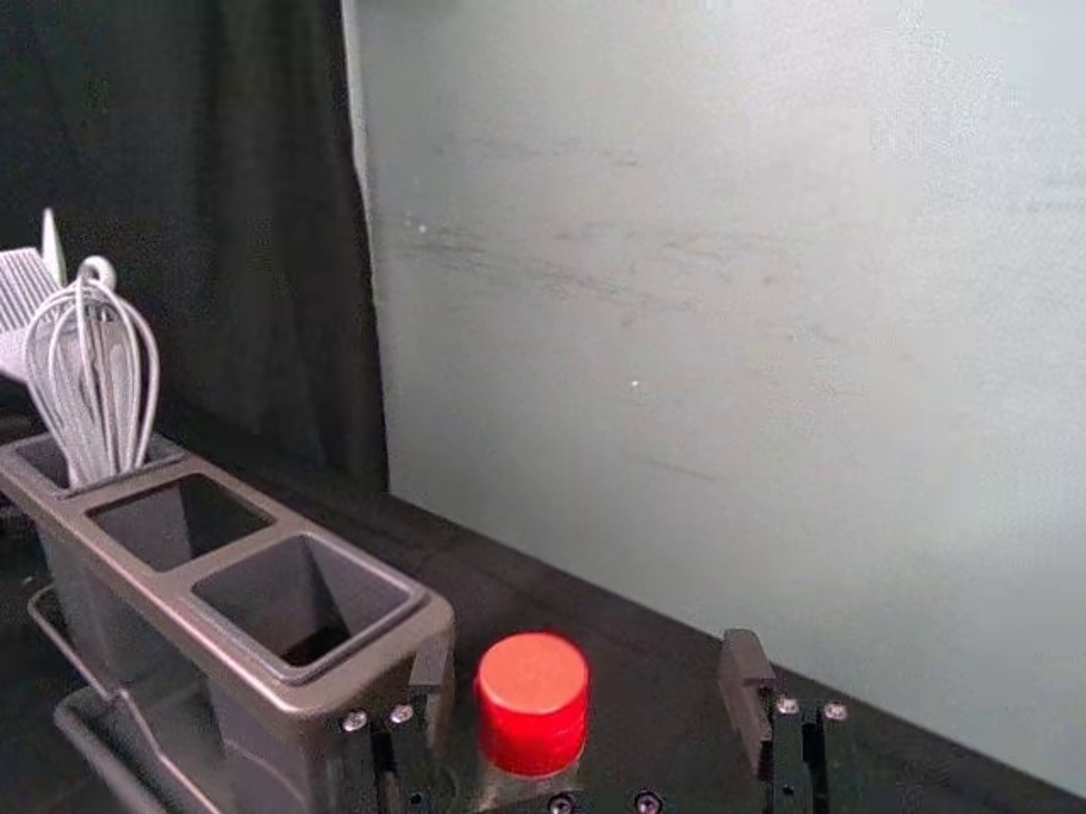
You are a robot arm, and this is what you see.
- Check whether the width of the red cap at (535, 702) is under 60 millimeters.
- Yes.
